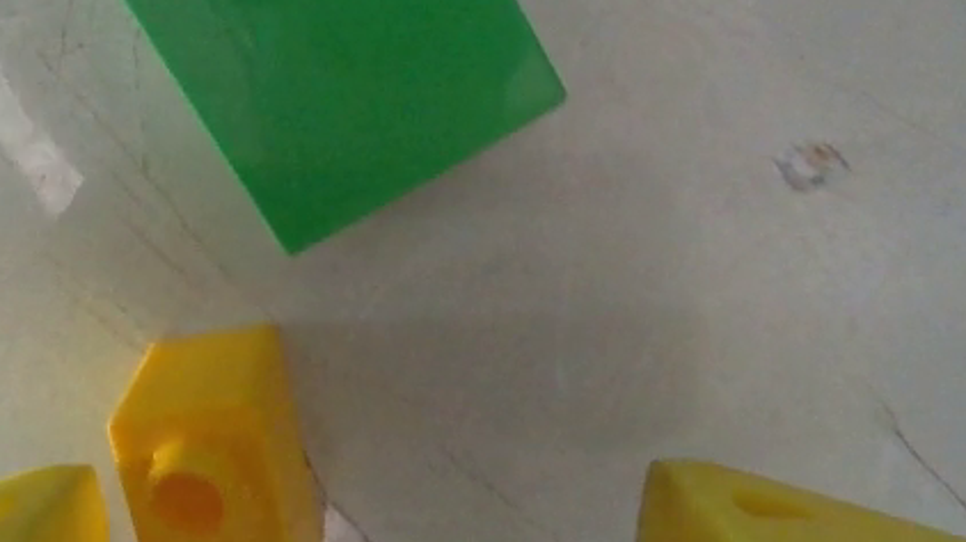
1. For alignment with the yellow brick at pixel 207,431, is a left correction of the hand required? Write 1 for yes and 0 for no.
1
